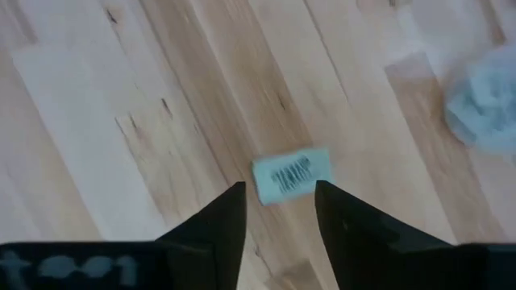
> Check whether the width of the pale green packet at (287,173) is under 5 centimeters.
yes
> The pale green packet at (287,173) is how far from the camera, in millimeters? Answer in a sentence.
The distance between the lens and the pale green packet at (287,173) is 210 millimeters.
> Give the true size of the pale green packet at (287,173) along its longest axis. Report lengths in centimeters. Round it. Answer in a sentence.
End to end, the pale green packet at (287,173) spans about 6 centimeters.
